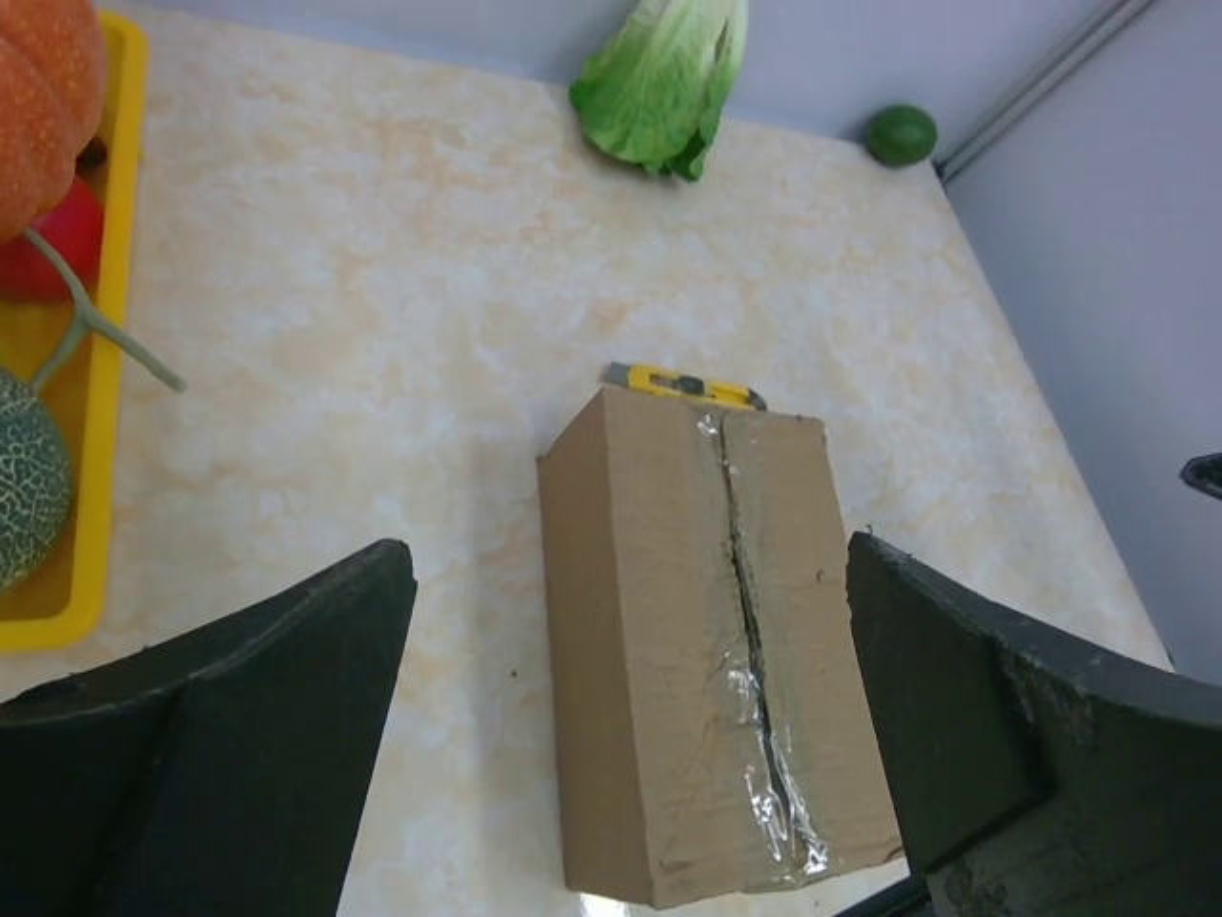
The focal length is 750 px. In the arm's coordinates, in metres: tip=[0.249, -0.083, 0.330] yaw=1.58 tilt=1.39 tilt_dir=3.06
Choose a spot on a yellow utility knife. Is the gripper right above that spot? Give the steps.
Yellow utility knife: pixel (634, 371)
Spot straight below the gripper: (377, 749)
Error right in the image ≈ 0.149 m
Error up in the image ≈ 0.285 m
Image right, in the arm's axes = (cos(yaw), sin(yaw)) = (cos(1.58), sin(1.58)) = (-0.009, 1.000)
Image up, in the arm's axes = (-sin(yaw), cos(yaw)) = (-1.000, -0.009)
Move = error right * image right + error up * image up = 0.149 * (-0.009, 1.000) + 0.285 * (-1.000, -0.009) = (-0.286, 0.146) m
New position = tip + move = (0.249, -0.083) + (-0.286, 0.146) = (-0.037, 0.063) m
Distance to move = sqrt((-0.286)^2 + 0.146^2) = 0.321 m
Lined up (within 0.02 m)? 0.321 >= 0.02, so no
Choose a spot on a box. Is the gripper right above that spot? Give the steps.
Box: pixel (718, 765)
Spot straight below the gripper: (377, 749)
Error right in the image ≈ 0.155 m
Error up in the image ≈ -0.009 m
Image right, in the arm's axes = (cos(yaw), sin(yaw)) = (cos(1.58), sin(1.58)) = (-0.009, 1.000)
Image up, in the arm's axes = (-sin(yaw), cos(yaw)) = (-1.000, -0.009)
Move = error right * image right + error up * image up = 0.155 * (-0.009, 1.000) + (-0.009) * (-1.000, -0.009) = (0.008, 0.155) m
New position = tip + move = (0.249, -0.083) + (0.008, 0.155) = (0.257, 0.072) m
Distance to move = sqrt(0.008^2 + 0.155^2) = 0.155 m
Lined up (within 0.02 m)? 0.155 >= 0.02, so no
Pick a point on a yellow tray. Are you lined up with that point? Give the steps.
Yellow tray: pixel (52, 606)
Spot straight below the gripper: (377, 749)
Error right in the image ≈ -0.160 m
Error up in the image ≈ 0.048 m
Image right, in the arm's axes = (cos(yaw), sin(yaw)) = (cos(1.58), sin(1.58)) = (-0.009, 1.000)
Image up, in the arm's axes = (-sin(yaw), cos(yaw)) = (-1.000, -0.009)
Move = error right * image right + error up * image up = -0.160 * (-0.009, 1.000) + 0.048 * (-1.000, -0.009) = (-0.047, -0.160) m
New position = tip + move = (0.249, -0.083) + (-0.047, -0.160) = (0.202, -0.243) m
Distance to move = sqrt((-0.047)^2 + (-0.160)^2) = 0.167 m
Lined up (within 0.02 m)? 0.167 >= 0.02, so no
